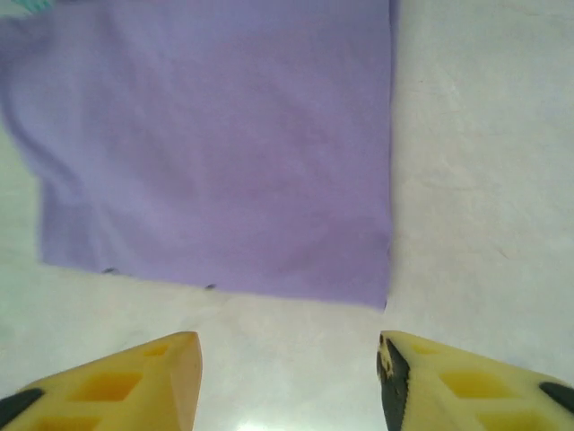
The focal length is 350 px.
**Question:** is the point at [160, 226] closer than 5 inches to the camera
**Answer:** no

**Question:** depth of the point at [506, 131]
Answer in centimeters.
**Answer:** about 18.7 centimeters

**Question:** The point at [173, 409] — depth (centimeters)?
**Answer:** about 7.3 centimeters

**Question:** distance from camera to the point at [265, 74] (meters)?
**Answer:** about 0.229 meters

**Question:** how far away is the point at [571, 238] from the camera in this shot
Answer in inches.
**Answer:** about 7.0 inches

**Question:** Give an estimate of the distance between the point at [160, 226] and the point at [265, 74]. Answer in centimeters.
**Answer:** about 13.6 centimeters

